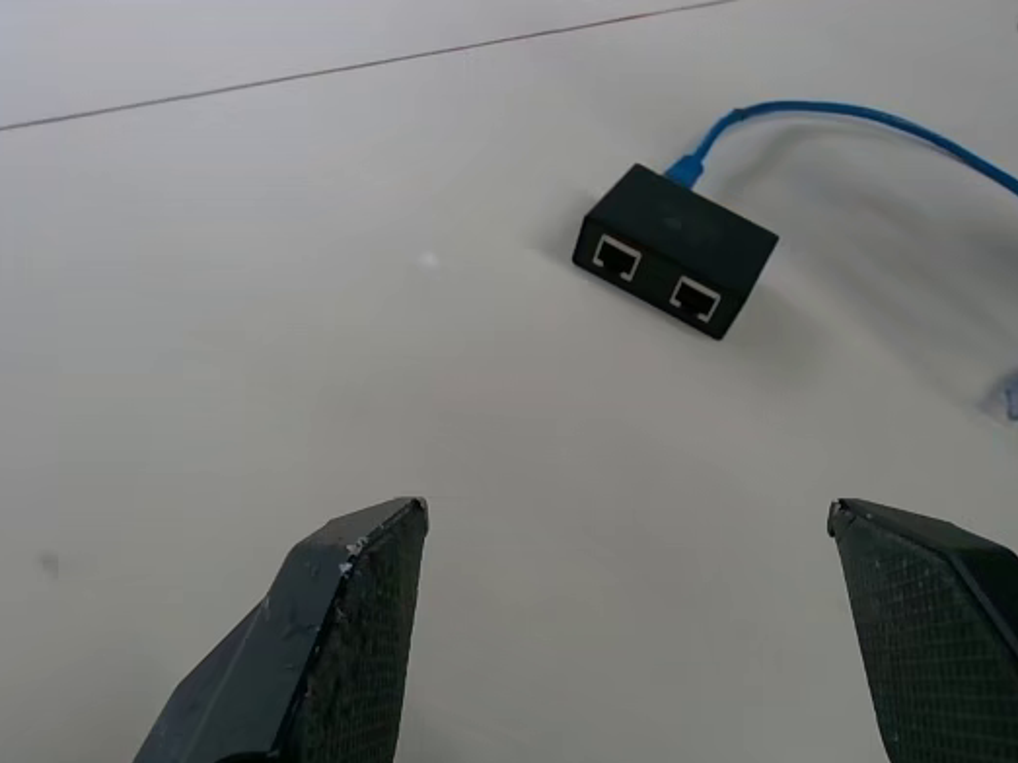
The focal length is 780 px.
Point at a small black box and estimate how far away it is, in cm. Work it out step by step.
Pixel: (666, 244)
Endpoints: (595, 206), (750, 289)
Span in pixels = sqrt((750 - 595)^2 + (289 - 206)^2) = 176 px
Real span ≈ 5.2 cm
Depth = focal length * real span / span in pixels = 780 * 5.2 / 176 = 23.0 cm
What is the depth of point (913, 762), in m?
0.079
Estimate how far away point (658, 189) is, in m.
0.244
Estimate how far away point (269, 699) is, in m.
0.060
